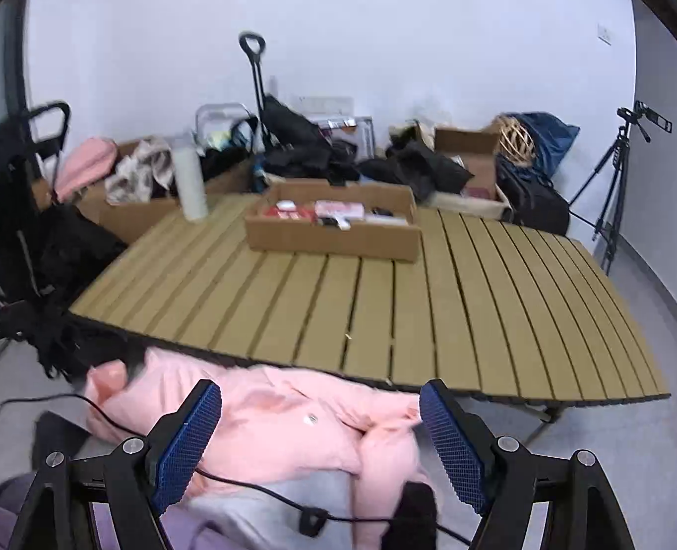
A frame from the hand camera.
Let me know whether point (154, 349) is farther from the camera than 60 centimetres. Write 1 for yes and 0 for no.
0
Is point (431, 277) located more distant from the camera compared to point (301, 192)? Write 1 for yes and 0 for no.
0
what is distance of point (209, 271) to the camera
Report lengths in cm.
51.8 centimetres
